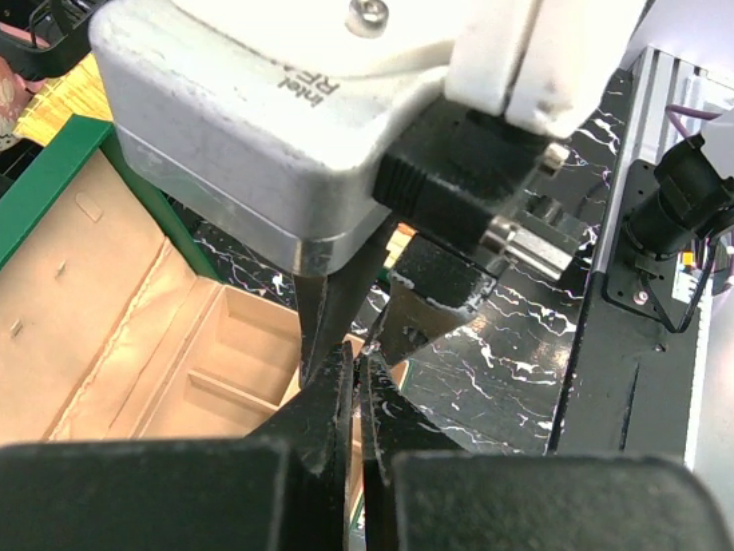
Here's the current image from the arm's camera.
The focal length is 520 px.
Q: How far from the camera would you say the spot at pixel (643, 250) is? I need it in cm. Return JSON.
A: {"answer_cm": 55.6}
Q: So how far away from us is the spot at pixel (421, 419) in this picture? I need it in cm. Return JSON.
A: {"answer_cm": 9.1}
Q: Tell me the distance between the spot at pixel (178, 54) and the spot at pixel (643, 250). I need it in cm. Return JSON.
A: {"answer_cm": 58.8}
